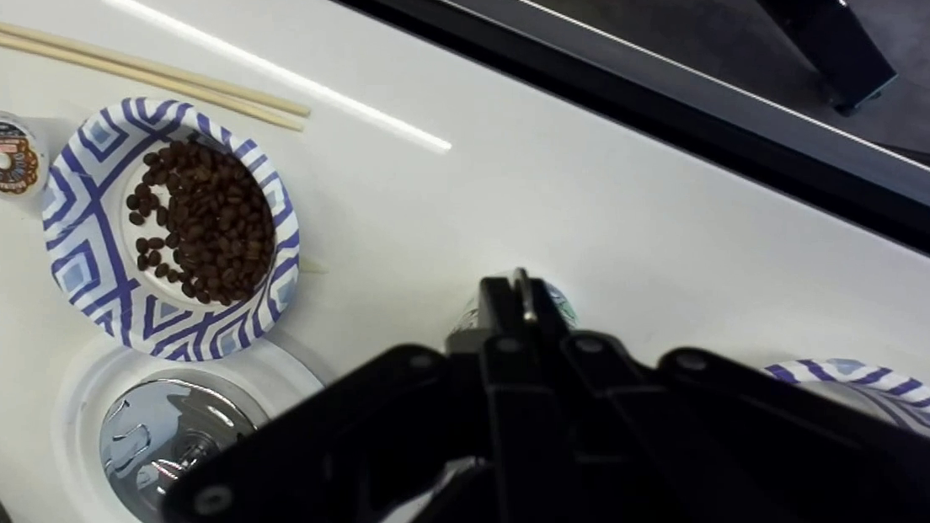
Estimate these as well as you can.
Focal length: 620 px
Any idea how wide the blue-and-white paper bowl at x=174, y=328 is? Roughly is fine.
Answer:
15 centimetres.
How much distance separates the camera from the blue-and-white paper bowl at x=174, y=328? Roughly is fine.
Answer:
37 centimetres.
